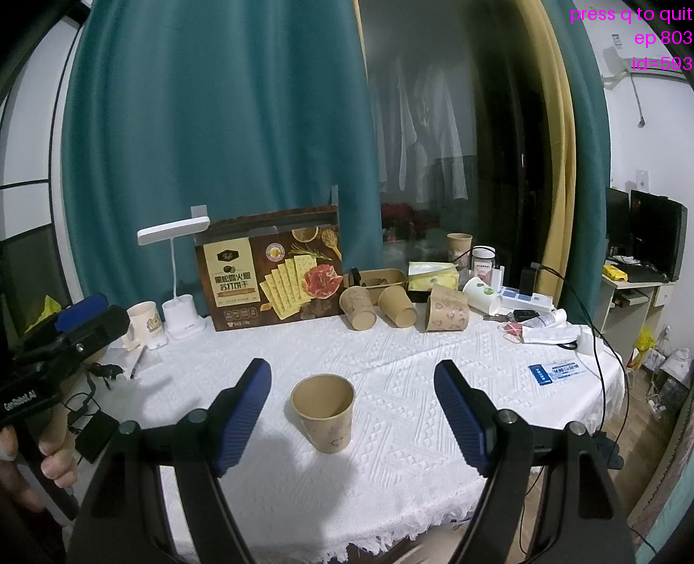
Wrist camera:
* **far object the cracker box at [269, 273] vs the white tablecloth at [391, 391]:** The cracker box
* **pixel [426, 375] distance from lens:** 16.2 in
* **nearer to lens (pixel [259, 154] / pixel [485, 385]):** Pixel [485, 385]
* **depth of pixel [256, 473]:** 10.0 in
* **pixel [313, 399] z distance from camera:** 12.1 in
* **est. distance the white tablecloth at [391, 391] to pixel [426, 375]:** 2.7 in
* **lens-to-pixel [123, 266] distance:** 21.9 in
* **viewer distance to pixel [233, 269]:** 21.6 in
